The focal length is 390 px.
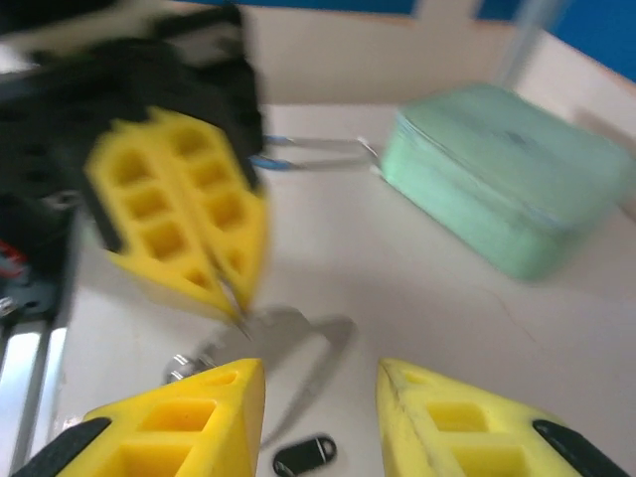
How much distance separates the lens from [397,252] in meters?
0.44

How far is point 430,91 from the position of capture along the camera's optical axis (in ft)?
2.48

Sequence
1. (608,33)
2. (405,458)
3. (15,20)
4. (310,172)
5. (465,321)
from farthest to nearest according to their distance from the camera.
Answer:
(608,33) > (310,172) > (465,321) > (15,20) > (405,458)

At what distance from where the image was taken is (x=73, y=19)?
0.11 metres

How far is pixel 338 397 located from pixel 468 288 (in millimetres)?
192

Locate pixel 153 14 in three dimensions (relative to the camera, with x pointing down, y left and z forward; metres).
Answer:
(-0.074, 0.053, 0.127)

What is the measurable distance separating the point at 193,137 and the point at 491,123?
47.1 centimetres

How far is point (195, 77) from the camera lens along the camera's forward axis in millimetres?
125

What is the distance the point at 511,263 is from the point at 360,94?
432 mm

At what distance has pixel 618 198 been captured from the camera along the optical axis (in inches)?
16.64

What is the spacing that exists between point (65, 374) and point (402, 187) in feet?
1.33

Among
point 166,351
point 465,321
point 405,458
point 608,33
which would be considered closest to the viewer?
point 405,458

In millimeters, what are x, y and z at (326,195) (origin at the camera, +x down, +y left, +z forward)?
(-54, -13, 491)

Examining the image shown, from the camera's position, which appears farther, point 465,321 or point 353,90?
point 353,90

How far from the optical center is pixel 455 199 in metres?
0.45

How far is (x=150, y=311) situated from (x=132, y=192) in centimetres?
26.4

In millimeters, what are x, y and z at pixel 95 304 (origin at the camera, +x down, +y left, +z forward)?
(59, 195, 343)

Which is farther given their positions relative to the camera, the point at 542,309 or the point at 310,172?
the point at 310,172

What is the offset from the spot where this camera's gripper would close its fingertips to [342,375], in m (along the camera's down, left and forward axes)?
(0.082, -0.021, 0.236)

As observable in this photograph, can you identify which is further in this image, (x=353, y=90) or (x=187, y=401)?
(x=353, y=90)

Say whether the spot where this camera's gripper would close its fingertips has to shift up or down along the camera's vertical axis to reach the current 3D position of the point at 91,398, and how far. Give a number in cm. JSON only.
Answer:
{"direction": "down", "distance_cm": 8.6}

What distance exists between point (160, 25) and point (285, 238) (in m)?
0.31

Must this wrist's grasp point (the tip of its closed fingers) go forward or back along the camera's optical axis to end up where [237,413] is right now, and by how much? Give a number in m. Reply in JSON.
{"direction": "back", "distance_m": 0.027}

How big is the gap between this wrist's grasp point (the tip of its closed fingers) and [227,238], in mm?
49

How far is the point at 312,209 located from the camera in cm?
46.9

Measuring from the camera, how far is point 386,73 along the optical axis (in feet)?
2.29

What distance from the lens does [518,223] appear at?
0.40 meters
